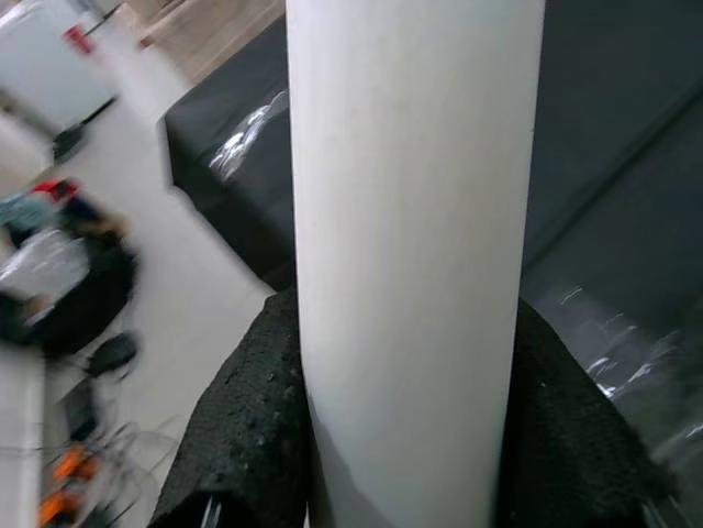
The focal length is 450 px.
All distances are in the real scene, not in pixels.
The direct distance between the spot at (655,162) and the spot at (305,158) works out to 24 centimeters.
The direct distance between the spot at (559,202) and the spot at (457,53) works out to 21 centimeters.
As far as I can tell, the spot at (457,53) is 5 centimeters from the camera.
